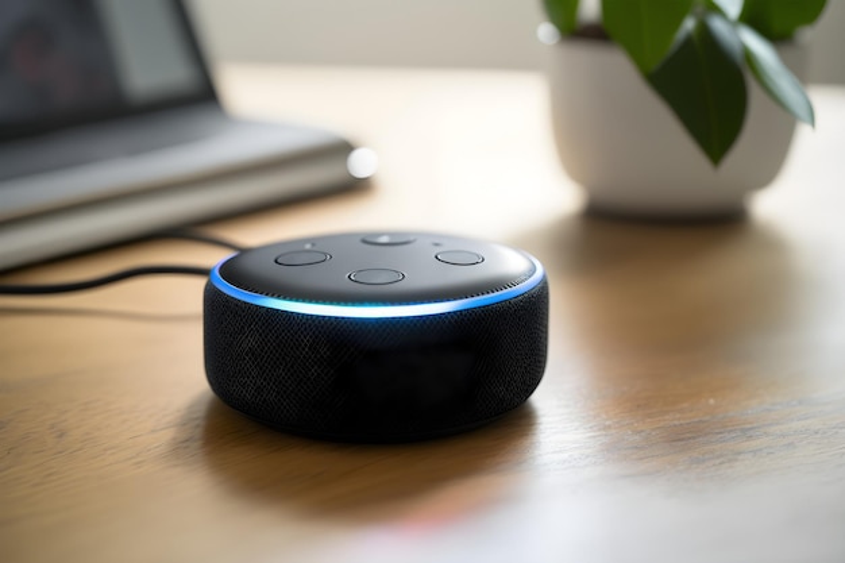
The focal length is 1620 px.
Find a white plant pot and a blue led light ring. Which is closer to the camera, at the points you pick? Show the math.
White plant pot: pixel (655, 138), depth ~ 74.1 cm
Blue led light ring: pixel (377, 308), depth ~ 48.5 cm
Depths: 48.5 < 74.1
Closer: blue led light ring
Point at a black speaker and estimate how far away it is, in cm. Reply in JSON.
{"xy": [377, 335], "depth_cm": 48.2}
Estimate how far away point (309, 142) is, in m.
0.811
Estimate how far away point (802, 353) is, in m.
0.578
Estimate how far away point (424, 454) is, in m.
0.492
